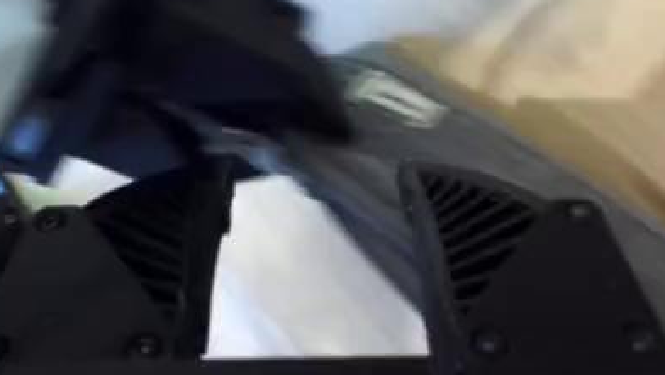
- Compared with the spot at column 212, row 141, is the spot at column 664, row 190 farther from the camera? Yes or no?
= Yes.
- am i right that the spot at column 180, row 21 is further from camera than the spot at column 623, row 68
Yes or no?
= No.
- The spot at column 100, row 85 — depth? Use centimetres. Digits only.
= 19.2
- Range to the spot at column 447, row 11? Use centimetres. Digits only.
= 29.3
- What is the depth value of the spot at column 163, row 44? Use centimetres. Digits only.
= 19.2
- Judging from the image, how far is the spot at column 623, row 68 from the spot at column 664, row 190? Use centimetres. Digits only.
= 5.5
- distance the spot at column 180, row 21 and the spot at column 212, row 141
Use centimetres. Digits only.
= 5.3
